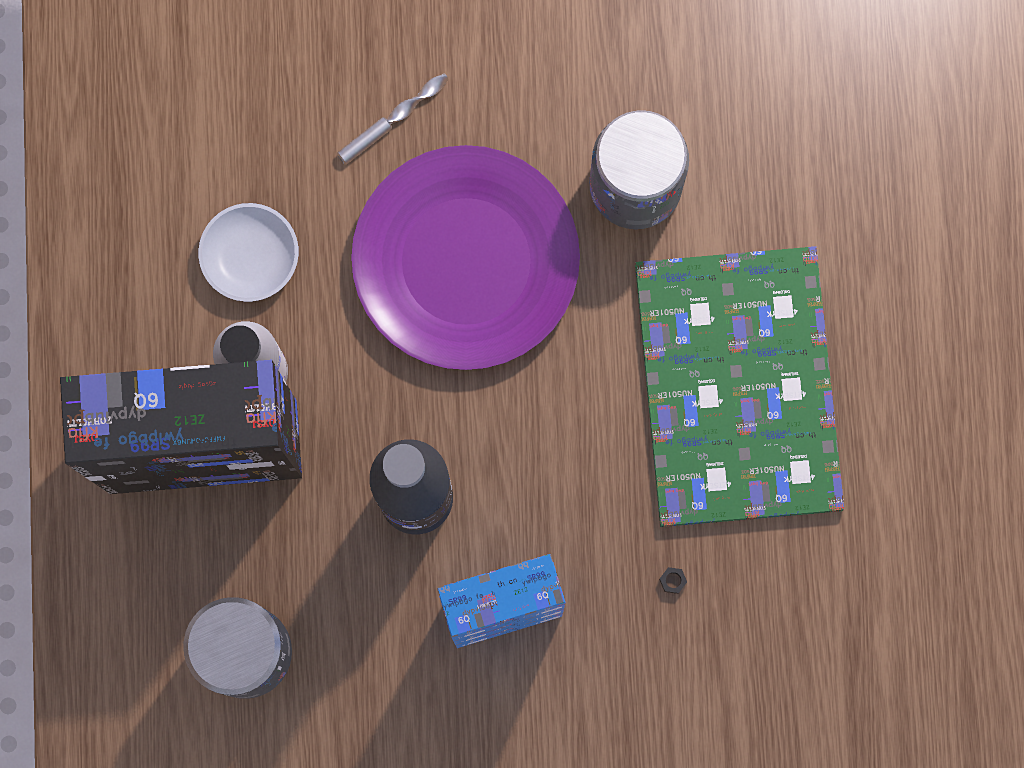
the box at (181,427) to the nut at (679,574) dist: 0.44 m
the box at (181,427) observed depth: 1.94 m
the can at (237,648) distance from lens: 2.02 m
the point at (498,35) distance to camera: 2.20 m
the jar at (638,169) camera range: 2.07 m
